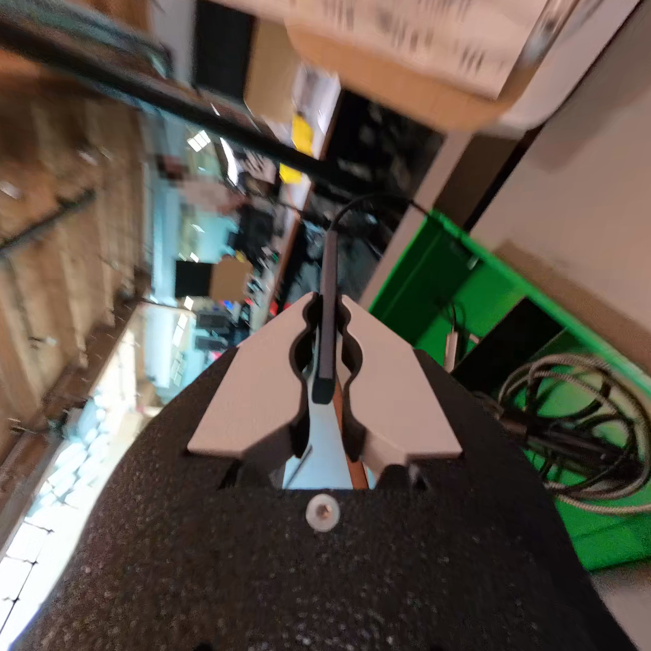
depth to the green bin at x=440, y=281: 36.4 centimetres
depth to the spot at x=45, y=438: 410.9 centimetres
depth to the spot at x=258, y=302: 228.7 centimetres
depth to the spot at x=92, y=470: 498.0 centimetres
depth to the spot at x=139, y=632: 3.8 centimetres
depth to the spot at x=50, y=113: 341.6 centimetres
